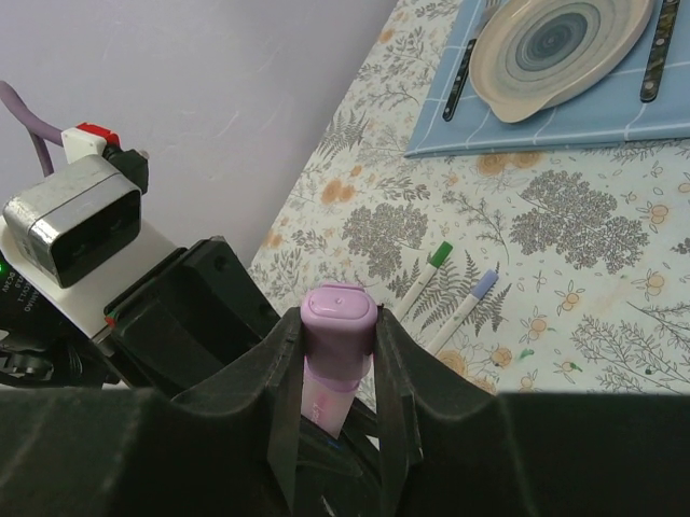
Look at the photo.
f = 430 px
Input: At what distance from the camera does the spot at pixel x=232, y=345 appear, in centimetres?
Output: 21.2 cm
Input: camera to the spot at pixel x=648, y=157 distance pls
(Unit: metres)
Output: 0.358 m
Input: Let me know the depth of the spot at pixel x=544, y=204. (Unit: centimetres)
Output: 41.0 cm
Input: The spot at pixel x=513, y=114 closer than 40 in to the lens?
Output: yes
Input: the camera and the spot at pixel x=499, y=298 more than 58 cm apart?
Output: no
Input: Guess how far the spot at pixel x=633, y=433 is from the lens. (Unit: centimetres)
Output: 3.2 cm
